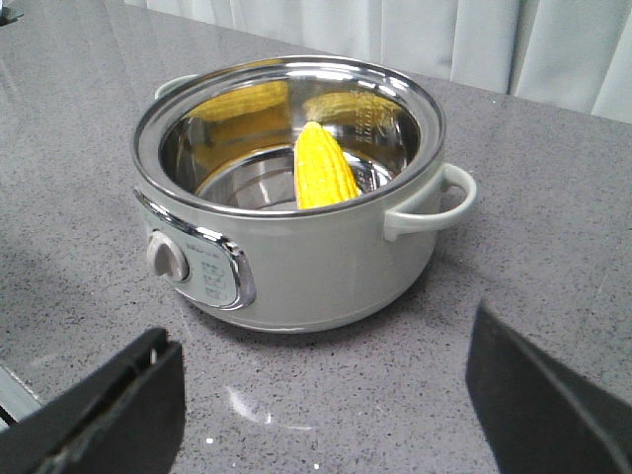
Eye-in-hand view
Input: I need the actual distance from point column 192, row 335 to the corn seen at column 323, row 171, not the on-screen one. In centimetres, please. A rough figure will do. Use a full sentence.
Output: The distance of point column 192, row 335 from the corn seen at column 323, row 171 is about 17 cm.
Input: I'd like the distance from the camera to the corn seen at column 323, row 171. In centimetres, please. A rough figure will do. Use a full sentence.
Output: Measured from the camera, the corn seen at column 323, row 171 is 39 cm away.
Input: I need to know: is point column 192, row 335 nearer the camera than point column 161, row 434 is?
Output: No
Input: Can you tell if point column 608, row 127 is more than 28 cm away from the camera?
Output: Yes
Input: Check if point column 93, row 37 is closer to camera than point column 74, row 207.
Output: No
Input: Tell me the distance from the viewpoint to point column 112, row 142. In centimetres, please. A rough figure will do. Use a full sentence.
Output: The z-distance from the camera to point column 112, row 142 is 63 cm.
